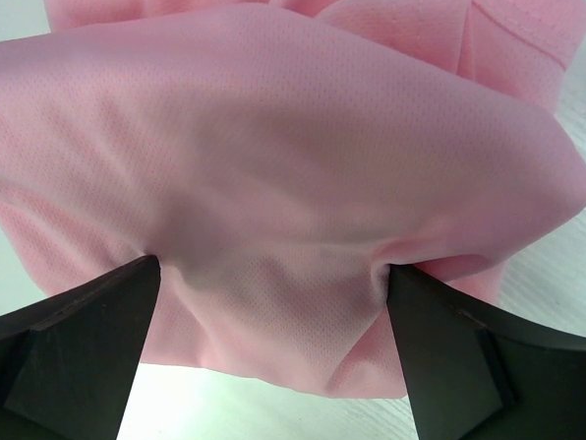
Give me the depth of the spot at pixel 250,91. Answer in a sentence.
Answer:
The spot at pixel 250,91 has a depth from the camera of 3.9 inches.
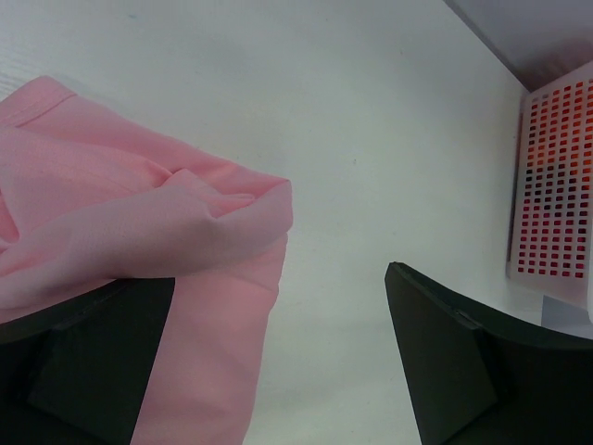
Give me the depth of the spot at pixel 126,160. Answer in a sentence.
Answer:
The spot at pixel 126,160 has a depth from the camera of 7.2 inches.
